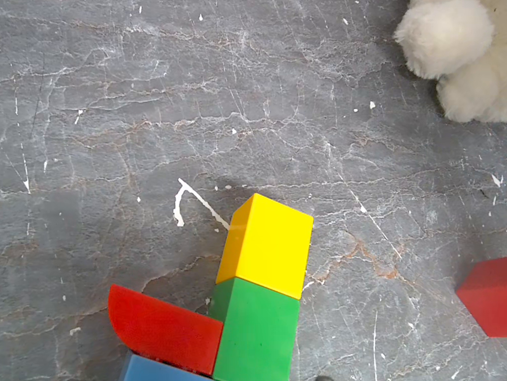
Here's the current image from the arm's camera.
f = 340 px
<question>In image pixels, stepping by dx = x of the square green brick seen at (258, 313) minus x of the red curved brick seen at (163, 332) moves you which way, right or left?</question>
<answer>Right.</answer>
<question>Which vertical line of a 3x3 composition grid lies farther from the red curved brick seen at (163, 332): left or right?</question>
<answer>Right.</answer>
